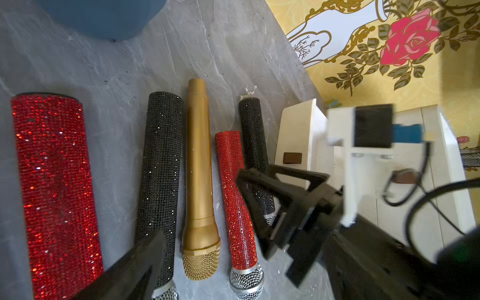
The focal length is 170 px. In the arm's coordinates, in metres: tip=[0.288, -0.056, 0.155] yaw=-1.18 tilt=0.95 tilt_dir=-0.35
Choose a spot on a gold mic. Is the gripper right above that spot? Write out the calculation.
Gold mic: at (199, 169)
Going straight down, the gripper lands at: (166, 210)
Offset right in the picture ≈ 0.040 m
Offset up in the picture ≈ 0.042 m
Picture right, in the arm's axes = (cos(yaw), sin(yaw)) = (cos(-1.18), sin(-1.18)) = (0.381, -0.925)
Picture up, in the arm's axes = (-sin(yaw), cos(yaw)) = (0.925, 0.381)
Move = offset right × picture right + offset up × picture up = 0.040 × (0.381, -0.925) + 0.042 × (0.925, 0.381) = (0.054, -0.021) m
Goal = tip + move = (0.288, -0.056) + (0.054, -0.021) = (0.342, -0.077) m
Length of the move = √(0.054² + (-0.021)²) = 0.058 m
Lined up (within 0.02 m)? 0.058 ≥ 0.02, so no
